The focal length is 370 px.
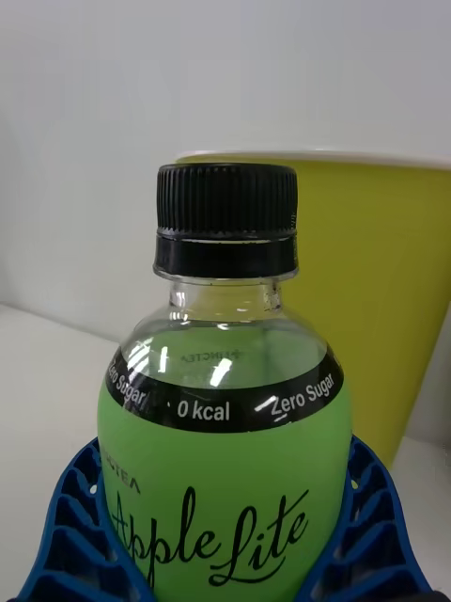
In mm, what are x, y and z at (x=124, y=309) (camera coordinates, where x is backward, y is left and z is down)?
(-525, 142, 12)

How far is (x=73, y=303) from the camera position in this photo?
1.901 ft

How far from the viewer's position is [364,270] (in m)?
0.176

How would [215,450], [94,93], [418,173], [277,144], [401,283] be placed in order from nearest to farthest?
1. [215,450]
2. [418,173]
3. [401,283]
4. [277,144]
5. [94,93]

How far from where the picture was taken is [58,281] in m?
0.585

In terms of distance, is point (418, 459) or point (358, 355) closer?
point (358, 355)

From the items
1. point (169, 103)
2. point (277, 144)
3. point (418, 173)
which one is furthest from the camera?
point (169, 103)

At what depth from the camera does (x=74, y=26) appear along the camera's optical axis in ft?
1.486

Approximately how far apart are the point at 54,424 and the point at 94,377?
99 mm

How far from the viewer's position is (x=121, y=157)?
18.21 inches

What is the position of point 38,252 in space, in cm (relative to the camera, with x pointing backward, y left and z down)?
(-59.2, 29.9, -8.0)

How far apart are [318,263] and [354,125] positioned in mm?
215

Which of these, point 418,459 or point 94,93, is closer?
point 418,459

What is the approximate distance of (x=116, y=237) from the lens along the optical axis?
498 mm

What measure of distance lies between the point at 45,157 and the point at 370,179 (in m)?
0.517

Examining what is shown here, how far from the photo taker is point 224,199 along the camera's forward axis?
83 millimetres

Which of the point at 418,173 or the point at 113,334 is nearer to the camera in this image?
the point at 418,173

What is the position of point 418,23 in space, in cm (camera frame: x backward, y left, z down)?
(-28.8, -15.3, -21.8)

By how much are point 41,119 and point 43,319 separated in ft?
1.011

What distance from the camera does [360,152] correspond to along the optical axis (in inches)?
12.86

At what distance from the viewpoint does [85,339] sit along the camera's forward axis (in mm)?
545

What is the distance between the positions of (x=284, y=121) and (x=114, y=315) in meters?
0.346

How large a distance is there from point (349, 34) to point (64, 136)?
380 mm
